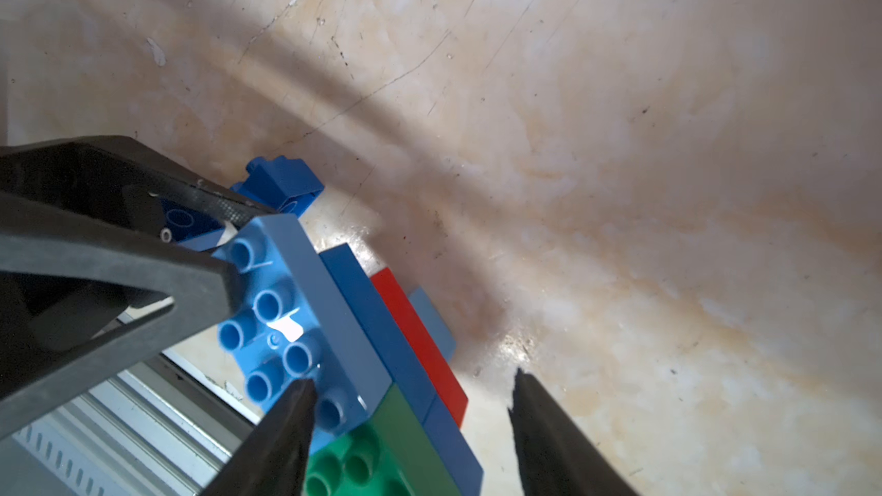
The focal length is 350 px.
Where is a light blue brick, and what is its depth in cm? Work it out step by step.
Location: (291, 291)
Edges: (232, 239), (346, 432)
Apparent size = sqrt((346 - 232)^2 + (432 - 239)^2) = 224 px
Physical size: about 6.2 cm
Depth = focal length * physical size / apparent size = 350 * 6.2 / 224 = 9.7 cm
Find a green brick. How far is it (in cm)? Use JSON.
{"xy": [377, 476], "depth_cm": 9.7}
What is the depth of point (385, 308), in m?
0.131
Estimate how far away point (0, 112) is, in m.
0.231
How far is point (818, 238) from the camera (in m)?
0.130
